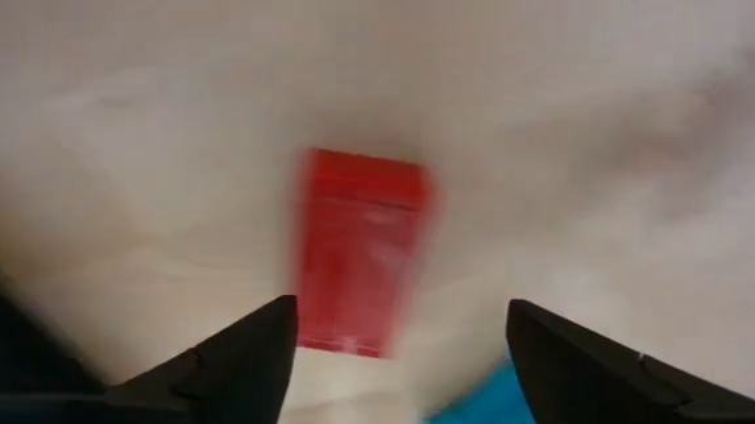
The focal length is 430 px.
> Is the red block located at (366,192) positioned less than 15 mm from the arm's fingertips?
No
